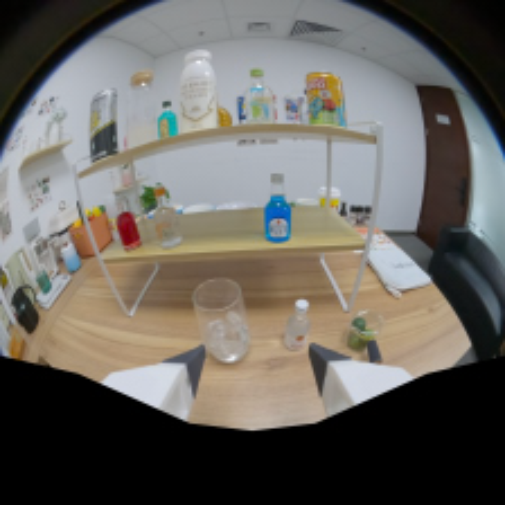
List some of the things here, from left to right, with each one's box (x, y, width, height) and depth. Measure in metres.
1. two-tier wooden shelf: [74, 122, 309, 194]; 0.336 m
2. red liquid bottle: [117, 198, 25, 52]; 0.287 m
3. clear glass bottle: [153, 185, 30, 63]; 0.276 m
4. clear glass bottle: [158, 101, 20, 37]; 0.287 m
5. clear drinking glass: [192, 277, 58, 86]; 0.288 m
6. clear glass bottle: [246, 68, 29, 56]; 0.200 m
7. blue liquid bottle: [264, 174, 27, 69]; 0.271 m
8. white bottle: [284, 300, 27, 52]; 0.274 m
9. glass cup with limes: [347, 309, 36, 43]; 0.269 m

